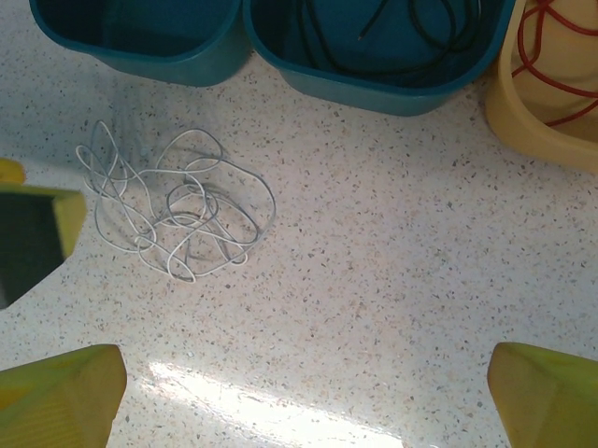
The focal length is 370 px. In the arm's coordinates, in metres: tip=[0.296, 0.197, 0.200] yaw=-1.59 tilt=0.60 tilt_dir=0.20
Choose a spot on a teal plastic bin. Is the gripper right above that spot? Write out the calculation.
Teal plastic bin: at (144, 37)
Where the gripper would land: (340, 303)
Gap right in the picture: about -0.165 m
Gap up in the picture: about 0.229 m
Picture right, in the arm's axes = (cos(yaw), sin(yaw)) = (cos(-1.59), sin(-1.59)) = (-0.019, -1.000)
Picture up, in the arm's axes = (-sin(yaw), cos(yaw)) = (1.000, -0.019)
Move = gap right * picture right + gap up * picture up = -0.165 * (-0.019, -1.000) + 0.229 * (1.000, -0.019) = (0.232, 0.161) m
Goal = tip + move = (0.296, 0.197) + (0.232, 0.161) = (0.528, 0.358) m
Distance to move = sqrt(0.232^2 + 0.161^2) = 0.282 m
Lined up (within 0.02 m)? 0.282 >= 0.02, so no
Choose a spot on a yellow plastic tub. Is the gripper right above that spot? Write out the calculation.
Yellow plastic tub: at (514, 120)
Where the gripper would land: (340, 303)
Gap right in the picture: about 0.110 m
Gap up in the picture: about 0.113 m
Picture right, in the arm's axes = (cos(yaw), sin(yaw)) = (cos(-1.59), sin(-1.59)) = (-0.019, -1.000)
Picture up, in the arm's axes = (-sin(yaw), cos(yaw)) = (1.000, -0.019)
Move = gap right * picture right + gap up * picture up = 0.110 * (-0.019, -1.000) + 0.113 * (1.000, -0.019) = (0.111, -0.112) m
Goal = tip + move = (0.296, 0.197) + (0.111, -0.112) = (0.407, 0.085) m
Distance to move = sqrt(0.111^2 + (-0.112)^2) = 0.158 m
Lined up (within 0.02 m)? 0.158 >= 0.02, so no
